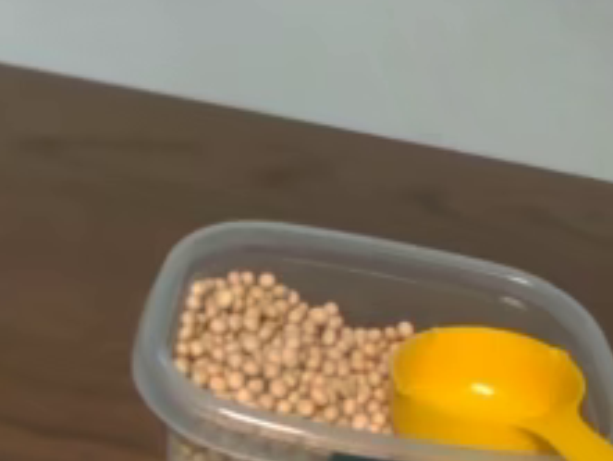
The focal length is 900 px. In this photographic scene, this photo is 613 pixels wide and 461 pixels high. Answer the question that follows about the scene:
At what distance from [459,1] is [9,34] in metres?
0.292

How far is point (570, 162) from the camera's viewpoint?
64.1cm

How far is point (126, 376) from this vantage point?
0.368 meters

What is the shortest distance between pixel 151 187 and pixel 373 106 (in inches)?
7.28

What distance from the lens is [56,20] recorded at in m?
0.598

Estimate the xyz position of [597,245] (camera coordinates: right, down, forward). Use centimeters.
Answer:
(18.2, 1.0, 55.2)

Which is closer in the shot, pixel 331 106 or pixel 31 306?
pixel 31 306

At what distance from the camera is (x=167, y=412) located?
10.36 inches

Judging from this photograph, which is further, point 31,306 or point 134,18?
point 134,18

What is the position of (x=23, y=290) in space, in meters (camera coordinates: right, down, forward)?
(-0.125, 0.027, 0.409)

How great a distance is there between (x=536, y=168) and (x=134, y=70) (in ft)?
0.941

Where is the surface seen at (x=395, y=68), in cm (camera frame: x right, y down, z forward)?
(6.1, -10.9, 61.1)

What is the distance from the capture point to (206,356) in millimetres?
295

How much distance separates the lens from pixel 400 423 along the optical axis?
0.948 ft

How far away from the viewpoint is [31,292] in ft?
1.337

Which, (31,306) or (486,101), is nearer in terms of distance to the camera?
(31,306)

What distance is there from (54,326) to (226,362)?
0.407 ft

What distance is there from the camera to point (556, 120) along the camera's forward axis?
0.626 meters

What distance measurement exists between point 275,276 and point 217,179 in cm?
19.4

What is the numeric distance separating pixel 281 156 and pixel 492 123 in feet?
0.522

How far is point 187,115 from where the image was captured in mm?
601
